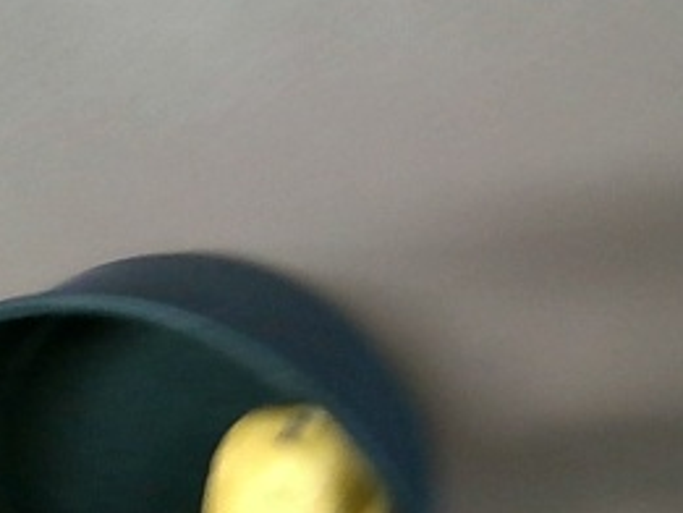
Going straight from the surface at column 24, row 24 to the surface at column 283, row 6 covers 0.084 m.
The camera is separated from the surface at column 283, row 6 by 0.305 m.
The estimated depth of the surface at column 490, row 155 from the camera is 0.302 m.
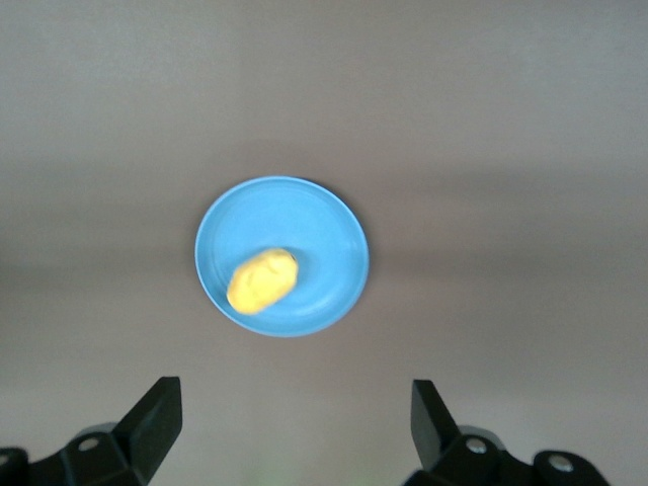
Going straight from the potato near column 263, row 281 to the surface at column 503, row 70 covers 0.334 m.
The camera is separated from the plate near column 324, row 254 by 0.469 m.
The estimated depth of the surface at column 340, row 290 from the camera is 0.478 m.
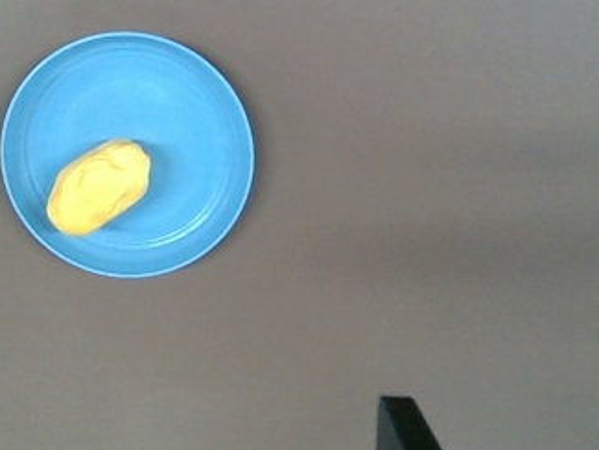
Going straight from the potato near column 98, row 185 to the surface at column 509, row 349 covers 0.383 m.
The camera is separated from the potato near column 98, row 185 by 0.519 m.
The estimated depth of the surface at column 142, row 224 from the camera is 0.583 m.
